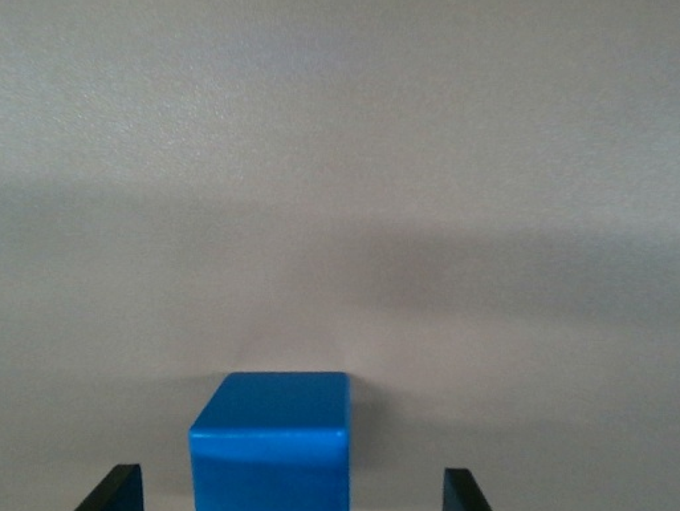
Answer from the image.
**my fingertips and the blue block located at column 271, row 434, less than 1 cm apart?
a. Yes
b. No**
b.

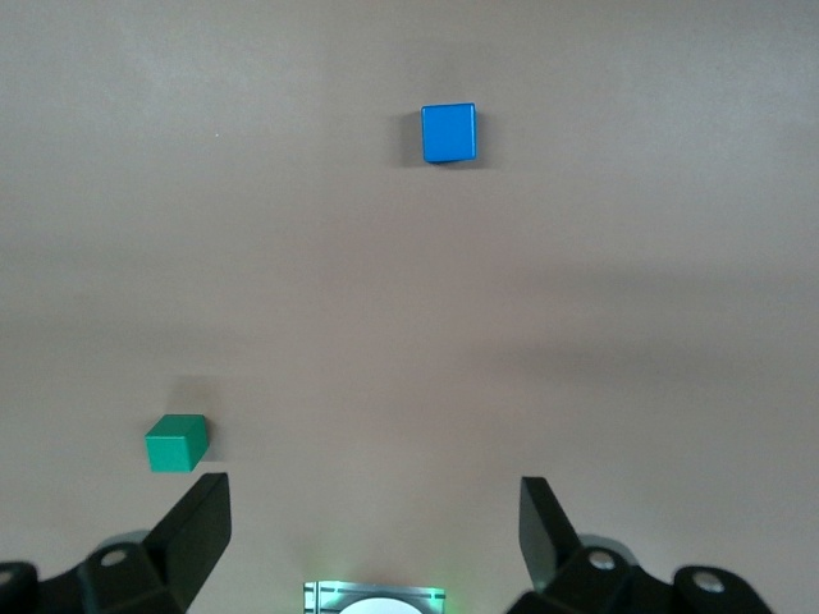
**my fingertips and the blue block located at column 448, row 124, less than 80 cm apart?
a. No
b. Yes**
b.

